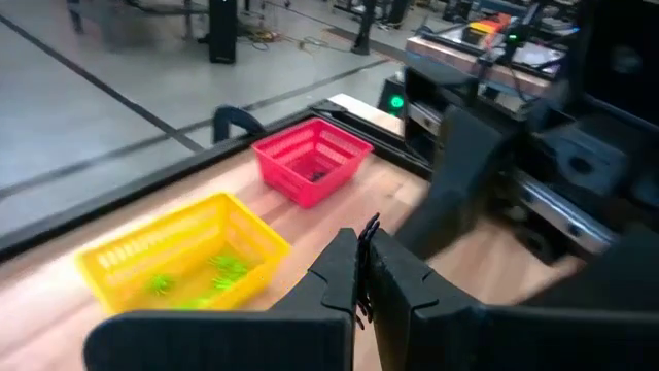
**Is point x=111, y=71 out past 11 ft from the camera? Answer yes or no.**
no

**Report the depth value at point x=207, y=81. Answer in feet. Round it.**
9 ft

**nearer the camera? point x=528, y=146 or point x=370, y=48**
point x=528, y=146

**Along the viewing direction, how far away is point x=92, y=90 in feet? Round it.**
8 ft

